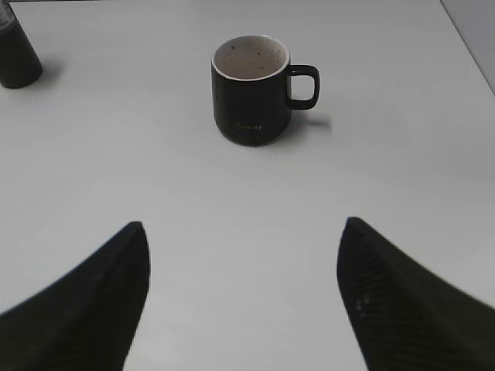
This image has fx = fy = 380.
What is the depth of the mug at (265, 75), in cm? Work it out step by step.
Physical size ≈ 11.4 cm
Edge pixels: (264, 35), (268, 142)
Size in pixels = √((268 − 264)² + (142 − 35)²) = 107 px
Distance = focal length × physical size ÷ size in pixels = 380 × 11.4 ÷ 107 = 40.5 cm
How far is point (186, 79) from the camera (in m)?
0.50
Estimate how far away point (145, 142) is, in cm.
43.2
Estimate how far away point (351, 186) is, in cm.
38.8
